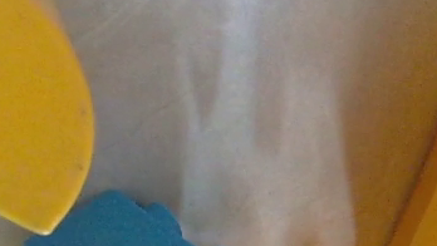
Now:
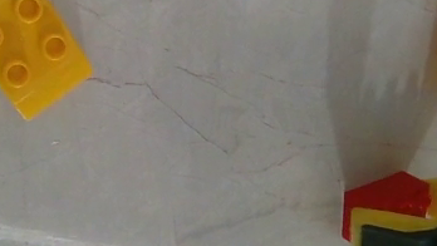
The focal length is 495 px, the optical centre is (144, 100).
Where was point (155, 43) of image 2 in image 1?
out of view
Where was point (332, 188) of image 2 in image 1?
out of view
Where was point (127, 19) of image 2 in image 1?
out of view
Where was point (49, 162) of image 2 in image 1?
out of view
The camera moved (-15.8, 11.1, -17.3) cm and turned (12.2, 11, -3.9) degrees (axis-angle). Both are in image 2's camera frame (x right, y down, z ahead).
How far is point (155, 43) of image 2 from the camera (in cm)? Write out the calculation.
Same point in image 1: out of view, so can't triangulate
Estimated depth ≈ 21.2 cm
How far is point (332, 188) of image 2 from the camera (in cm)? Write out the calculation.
Same point in image 1: out of view, so can't triangulate
Estimated depth ≈ 28.3 cm
